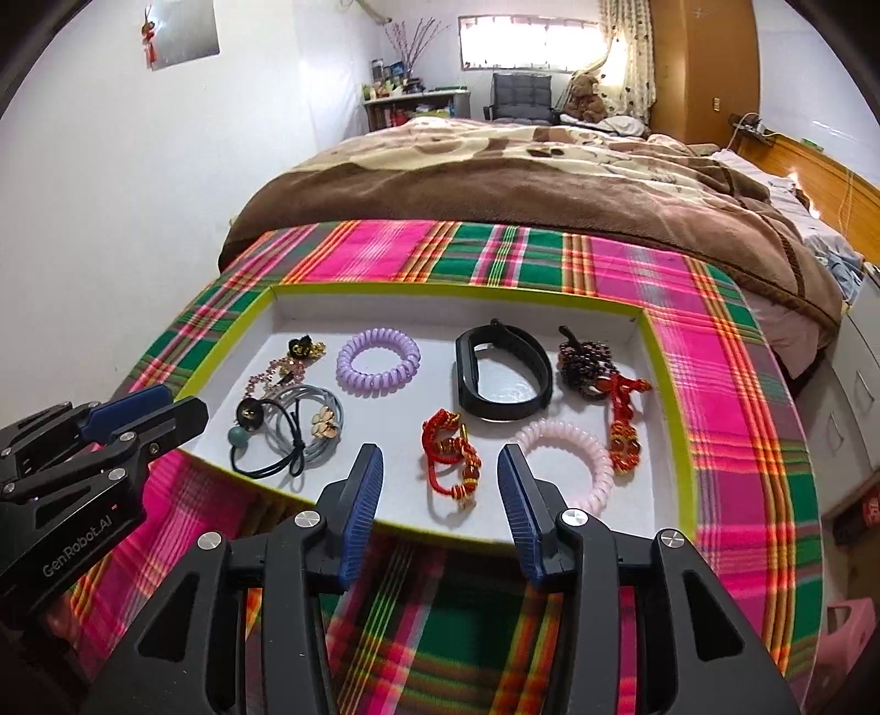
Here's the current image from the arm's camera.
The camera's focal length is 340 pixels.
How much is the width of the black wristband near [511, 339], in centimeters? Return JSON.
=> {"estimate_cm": 5.3}
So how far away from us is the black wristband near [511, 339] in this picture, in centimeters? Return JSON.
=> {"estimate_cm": 20.0}
